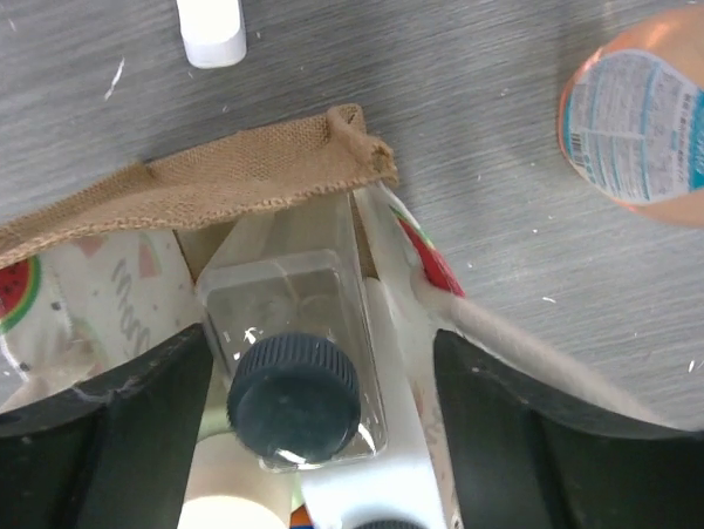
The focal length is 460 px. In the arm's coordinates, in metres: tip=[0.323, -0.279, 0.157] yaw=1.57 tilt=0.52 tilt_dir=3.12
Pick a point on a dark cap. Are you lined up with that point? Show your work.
Dark cap: pixel (293, 399)
Where the gripper would land: (322, 335)
Gap right in the picture: about -0.007 m
Gap up in the picture: about 0.001 m
Picture right, in the arm's axes = (cos(yaw), sin(yaw)) = (cos(1.57), sin(1.57)) = (0.001, 1.000)
Picture up, in the arm's axes = (-sin(yaw), cos(yaw)) = (-1.000, 0.001)
Move = gap right * picture right + gap up * picture up = -0.007 * (0.001, 1.000) + 0.001 * (-1.000, 0.001) = (-0.001, -0.007) m
Goal = tip + move = (0.323, -0.279) + (-0.001, -0.007) = (0.322, -0.286) m
Distance to move = sqrt((-0.001)^2 + (-0.007)^2) = 0.007 m
Lined up (within 0.02 m)? 0.007 < 0.02, so yes
